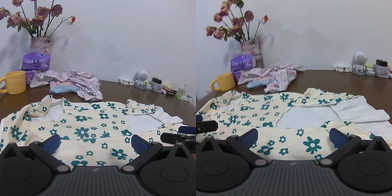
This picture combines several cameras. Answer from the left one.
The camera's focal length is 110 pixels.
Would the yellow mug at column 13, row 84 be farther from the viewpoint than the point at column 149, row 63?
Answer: No.
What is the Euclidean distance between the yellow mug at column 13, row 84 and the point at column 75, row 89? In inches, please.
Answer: 10.1
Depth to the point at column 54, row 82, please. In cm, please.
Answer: 47.8
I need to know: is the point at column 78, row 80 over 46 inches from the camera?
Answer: No.
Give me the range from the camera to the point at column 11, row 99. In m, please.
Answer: 0.314
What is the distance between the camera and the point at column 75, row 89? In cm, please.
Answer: 44.7
